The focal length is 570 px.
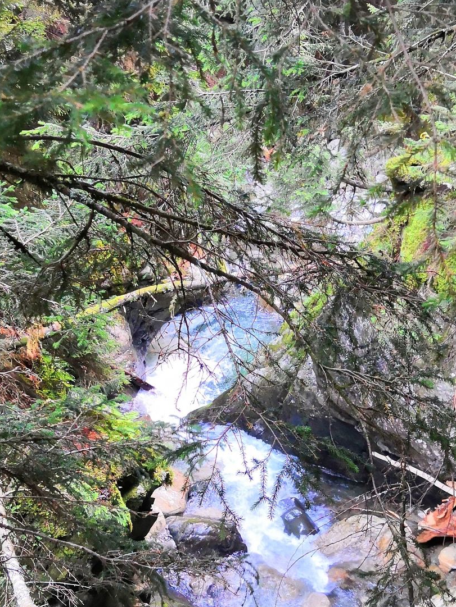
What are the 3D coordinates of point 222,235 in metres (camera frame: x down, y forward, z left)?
(-0.31, 2.80, 0.03)

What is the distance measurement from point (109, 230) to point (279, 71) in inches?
47.0

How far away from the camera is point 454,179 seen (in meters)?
6.24

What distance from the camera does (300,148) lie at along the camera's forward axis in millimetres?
3402

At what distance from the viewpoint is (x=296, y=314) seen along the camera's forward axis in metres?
2.86

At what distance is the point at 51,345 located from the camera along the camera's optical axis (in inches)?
249

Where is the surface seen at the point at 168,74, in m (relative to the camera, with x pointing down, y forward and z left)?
(-0.63, 1.70, 0.17)

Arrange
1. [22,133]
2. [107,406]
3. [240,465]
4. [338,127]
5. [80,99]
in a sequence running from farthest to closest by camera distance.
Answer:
[240,465] → [107,406] → [338,127] → [22,133] → [80,99]

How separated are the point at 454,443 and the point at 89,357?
5294 mm

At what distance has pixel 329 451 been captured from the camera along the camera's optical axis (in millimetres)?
3165

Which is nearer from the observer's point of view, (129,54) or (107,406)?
(129,54)

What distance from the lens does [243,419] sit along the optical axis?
3009mm

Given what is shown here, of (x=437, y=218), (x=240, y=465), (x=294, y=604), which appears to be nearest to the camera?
(x=437, y=218)

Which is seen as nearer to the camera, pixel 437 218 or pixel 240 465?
pixel 437 218

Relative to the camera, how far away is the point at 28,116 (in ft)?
4.74

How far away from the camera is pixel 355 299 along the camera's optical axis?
293cm

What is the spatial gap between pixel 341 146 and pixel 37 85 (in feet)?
8.24

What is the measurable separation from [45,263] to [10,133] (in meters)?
1.41

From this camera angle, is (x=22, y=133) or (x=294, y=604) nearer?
(x=22, y=133)

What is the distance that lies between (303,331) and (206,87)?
259 centimetres

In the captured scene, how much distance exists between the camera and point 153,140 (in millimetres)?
2711

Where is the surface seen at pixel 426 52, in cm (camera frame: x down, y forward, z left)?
(-132, 323, -106)

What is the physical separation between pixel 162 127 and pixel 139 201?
0.42 metres
